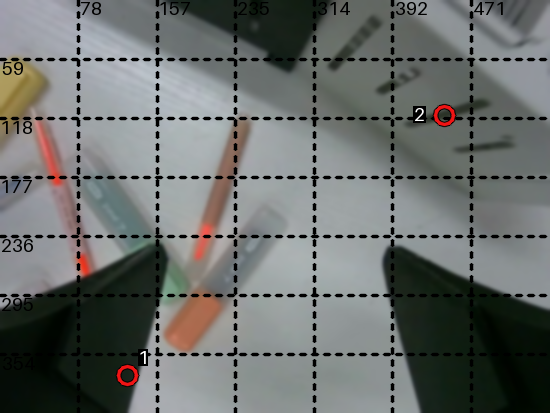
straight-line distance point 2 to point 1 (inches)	7.5
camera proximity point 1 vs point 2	point 1
